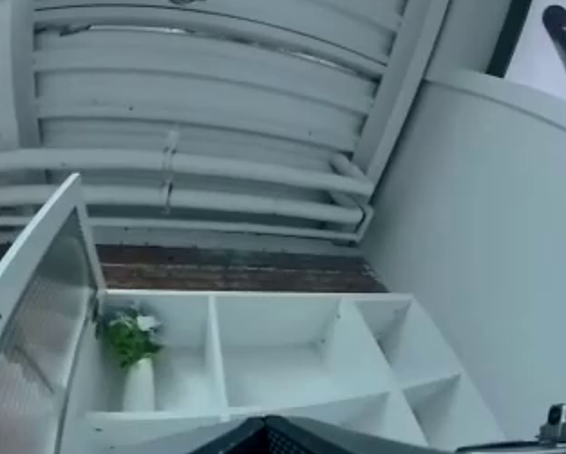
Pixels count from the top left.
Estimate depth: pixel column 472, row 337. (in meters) roughly 0.971 meters
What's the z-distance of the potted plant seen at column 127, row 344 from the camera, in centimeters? roughly 54.7 centimeters
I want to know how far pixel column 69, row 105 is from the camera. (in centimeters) roughly 111.3 centimeters
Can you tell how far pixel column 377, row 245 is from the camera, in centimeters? roughly 162.9 centimeters
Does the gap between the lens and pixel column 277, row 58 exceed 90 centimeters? yes
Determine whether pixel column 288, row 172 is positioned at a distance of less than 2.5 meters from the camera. yes
